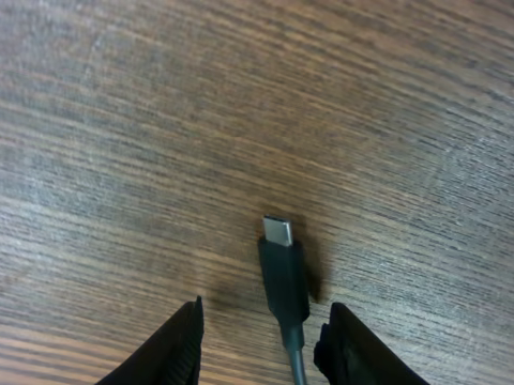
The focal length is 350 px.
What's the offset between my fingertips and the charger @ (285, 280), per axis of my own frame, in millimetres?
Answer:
6 mm to the right, 10 mm up, 4 mm forward
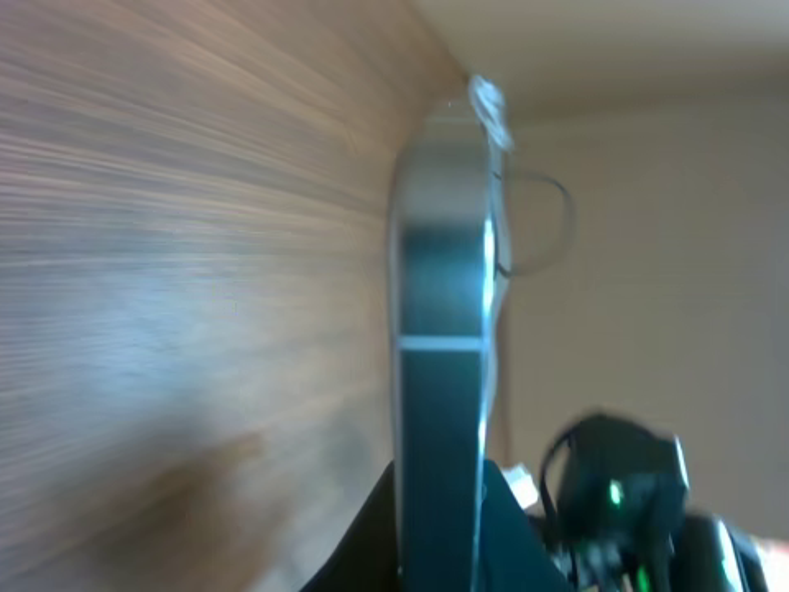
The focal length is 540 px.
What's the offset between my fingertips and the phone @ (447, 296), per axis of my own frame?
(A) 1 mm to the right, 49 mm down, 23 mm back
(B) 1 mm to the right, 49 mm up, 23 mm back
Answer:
(B)
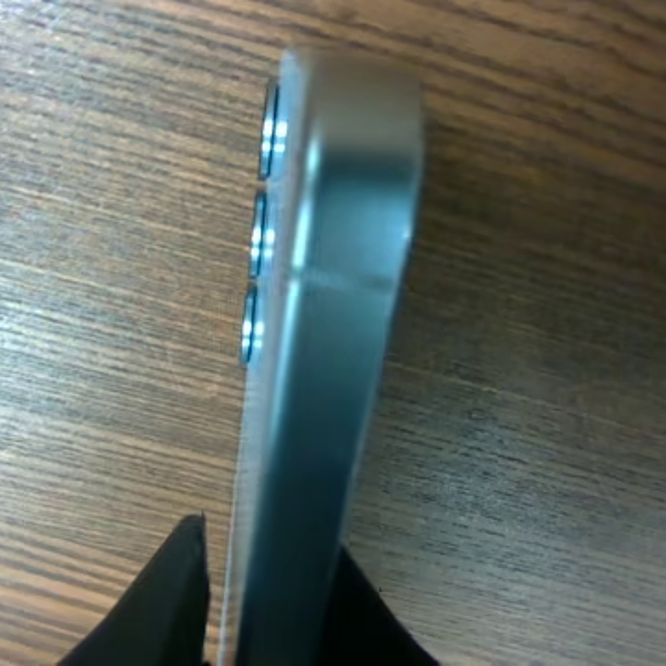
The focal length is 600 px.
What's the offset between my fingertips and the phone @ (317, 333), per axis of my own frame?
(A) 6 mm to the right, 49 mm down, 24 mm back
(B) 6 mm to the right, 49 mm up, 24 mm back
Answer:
(B)
